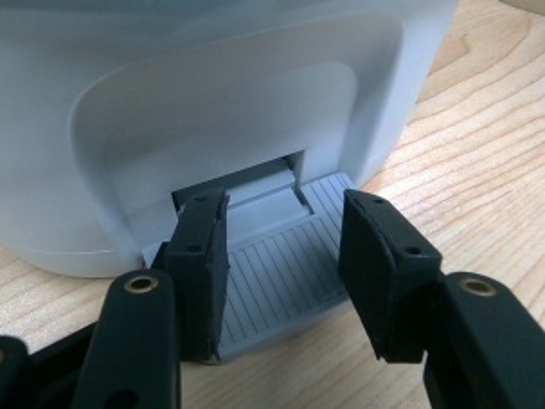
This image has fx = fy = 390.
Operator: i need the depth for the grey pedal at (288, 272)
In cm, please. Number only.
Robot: 10.0
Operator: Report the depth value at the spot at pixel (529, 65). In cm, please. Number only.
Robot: 20.2
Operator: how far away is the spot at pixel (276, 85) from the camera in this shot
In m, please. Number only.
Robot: 0.076
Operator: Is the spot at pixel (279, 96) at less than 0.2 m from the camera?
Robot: yes
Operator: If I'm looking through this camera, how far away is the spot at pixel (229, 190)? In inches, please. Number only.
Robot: 4.3
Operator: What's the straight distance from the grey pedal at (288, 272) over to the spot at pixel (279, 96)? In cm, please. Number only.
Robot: 4.4
